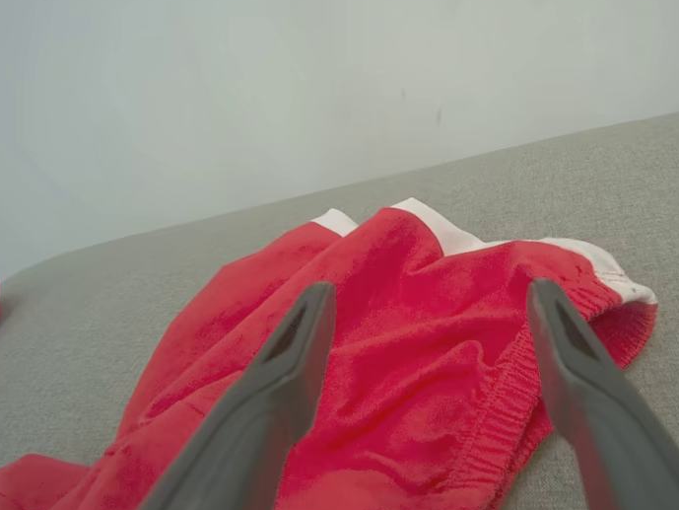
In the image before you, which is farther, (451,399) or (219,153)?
(219,153)

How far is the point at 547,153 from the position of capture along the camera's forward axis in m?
0.359

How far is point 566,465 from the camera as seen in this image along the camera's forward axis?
0.494 feet

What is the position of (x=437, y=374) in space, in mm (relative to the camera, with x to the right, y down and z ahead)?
(37, 46, 180)

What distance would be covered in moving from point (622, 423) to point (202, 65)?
0.658 metres

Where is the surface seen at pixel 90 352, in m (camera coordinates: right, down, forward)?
(-0.166, 0.067, 0.366)

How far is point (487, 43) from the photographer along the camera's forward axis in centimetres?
50.6

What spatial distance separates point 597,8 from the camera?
1.475ft

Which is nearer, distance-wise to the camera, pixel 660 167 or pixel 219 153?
pixel 660 167

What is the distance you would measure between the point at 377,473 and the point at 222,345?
115 millimetres

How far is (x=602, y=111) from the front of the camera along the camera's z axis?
493mm

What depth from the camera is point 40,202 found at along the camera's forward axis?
0.855 metres

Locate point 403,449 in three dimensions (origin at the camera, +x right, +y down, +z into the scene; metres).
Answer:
(0.023, 0.069, 0.167)

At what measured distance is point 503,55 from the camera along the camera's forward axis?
505 millimetres

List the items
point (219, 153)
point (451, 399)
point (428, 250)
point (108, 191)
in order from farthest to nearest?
point (108, 191)
point (219, 153)
point (428, 250)
point (451, 399)

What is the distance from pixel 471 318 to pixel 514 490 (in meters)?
0.071

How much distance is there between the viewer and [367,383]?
194mm

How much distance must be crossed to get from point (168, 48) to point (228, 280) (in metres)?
0.431

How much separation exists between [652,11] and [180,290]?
0.502 m

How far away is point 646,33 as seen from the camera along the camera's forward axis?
1.449 feet

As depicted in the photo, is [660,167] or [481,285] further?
[660,167]

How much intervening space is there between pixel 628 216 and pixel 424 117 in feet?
1.194

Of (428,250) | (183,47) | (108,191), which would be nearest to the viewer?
(428,250)
